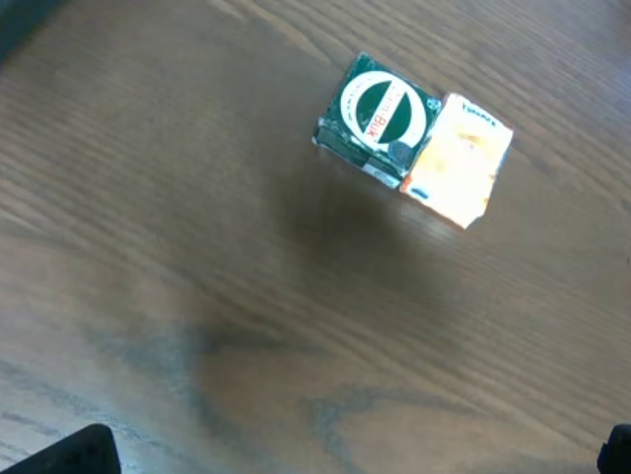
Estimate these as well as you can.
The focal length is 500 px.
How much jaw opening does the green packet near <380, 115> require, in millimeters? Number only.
60
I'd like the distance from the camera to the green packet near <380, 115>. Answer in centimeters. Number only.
30.7
